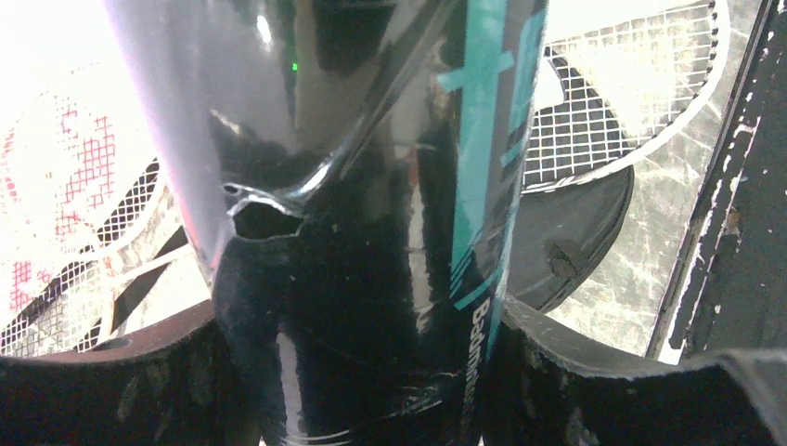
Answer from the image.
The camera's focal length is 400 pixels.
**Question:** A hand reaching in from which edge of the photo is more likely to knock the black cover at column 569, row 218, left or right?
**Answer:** right

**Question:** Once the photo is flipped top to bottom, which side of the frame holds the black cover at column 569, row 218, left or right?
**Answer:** right

